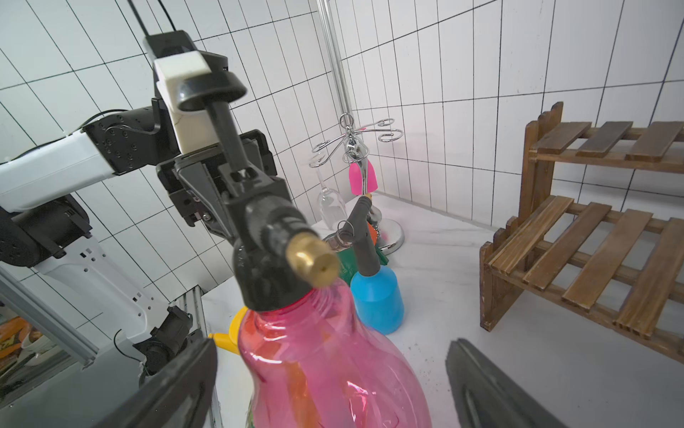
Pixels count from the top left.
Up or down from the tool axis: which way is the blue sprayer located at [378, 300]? down
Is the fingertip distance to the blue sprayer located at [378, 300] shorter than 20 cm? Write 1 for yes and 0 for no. 0
